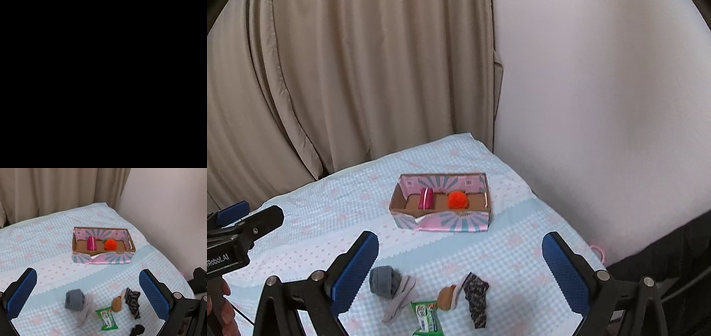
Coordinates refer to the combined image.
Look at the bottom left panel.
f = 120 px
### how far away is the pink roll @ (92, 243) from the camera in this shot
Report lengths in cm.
63.3

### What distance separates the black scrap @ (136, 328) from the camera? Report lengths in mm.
416

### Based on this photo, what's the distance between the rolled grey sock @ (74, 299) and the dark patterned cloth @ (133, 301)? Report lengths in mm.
250

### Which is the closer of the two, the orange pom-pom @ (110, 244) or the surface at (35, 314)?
surface at (35, 314)

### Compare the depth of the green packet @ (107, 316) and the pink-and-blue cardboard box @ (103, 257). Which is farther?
pink-and-blue cardboard box

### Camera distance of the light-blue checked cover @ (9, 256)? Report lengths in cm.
54.1

